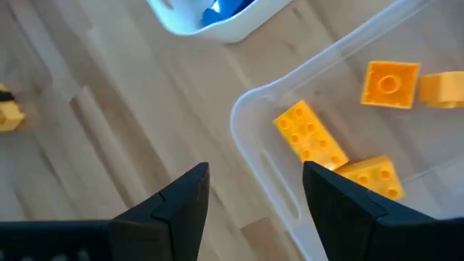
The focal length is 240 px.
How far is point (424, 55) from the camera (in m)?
0.185
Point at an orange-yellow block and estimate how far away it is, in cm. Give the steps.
Position in the image: (315, 146)
Edges: (295, 152), (325, 129)
Span in pixels = sqrt((325 - 295)^2 + (152 - 129)^2) = 38 px
Actual span ≈ 3.2 cm
Distance = focal length * actual span / span in pixels = 240 * 3.2 / 38 = 20.2 cm
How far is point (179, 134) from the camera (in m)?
0.271
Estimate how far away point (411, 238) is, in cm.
4.9
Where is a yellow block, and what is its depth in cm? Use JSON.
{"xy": [373, 173], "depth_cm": 18.5}
